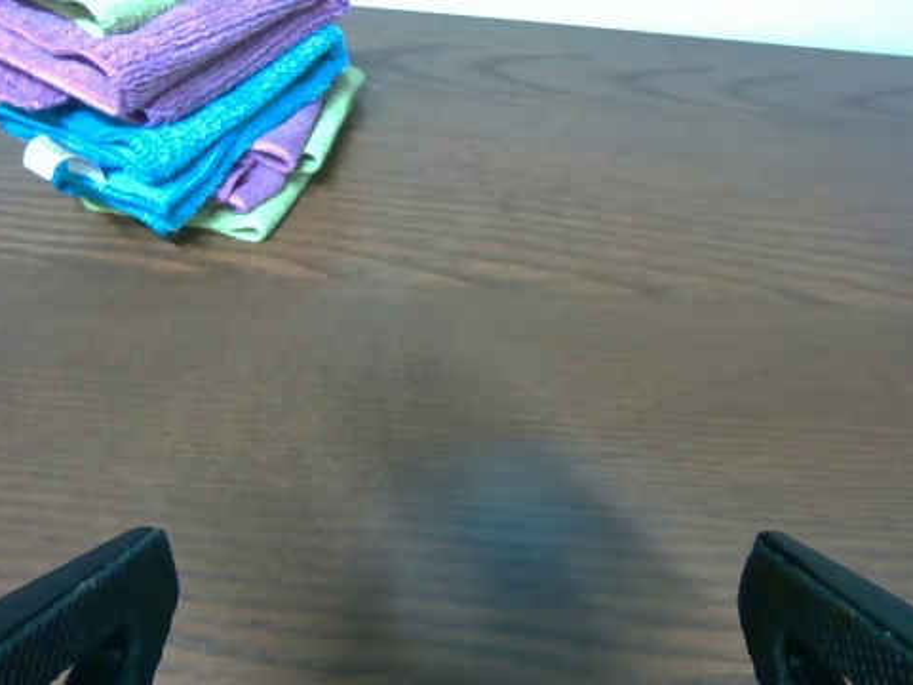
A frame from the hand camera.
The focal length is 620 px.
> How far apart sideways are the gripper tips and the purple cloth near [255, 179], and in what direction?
For the purple cloth near [255, 179]: 4.0 inches left.
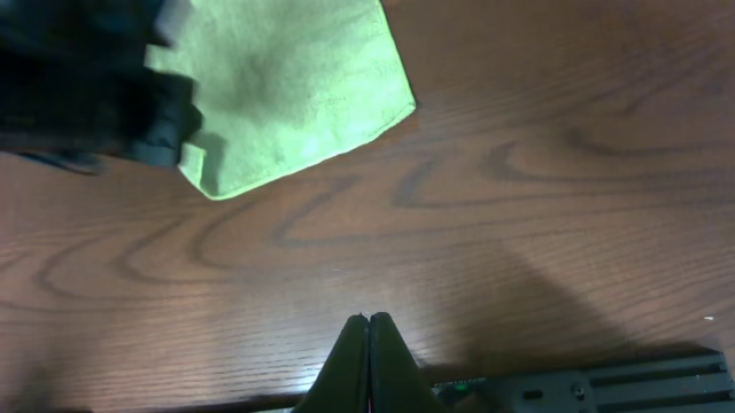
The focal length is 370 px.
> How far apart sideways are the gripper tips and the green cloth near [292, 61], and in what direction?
For the green cloth near [292, 61]: 3.3 inches left.
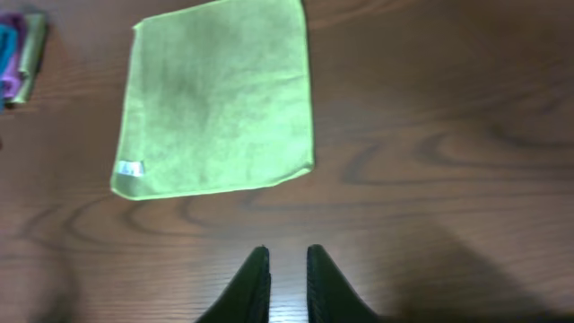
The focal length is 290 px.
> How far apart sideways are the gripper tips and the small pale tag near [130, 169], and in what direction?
For the small pale tag near [130, 169]: 9.4 inches left.
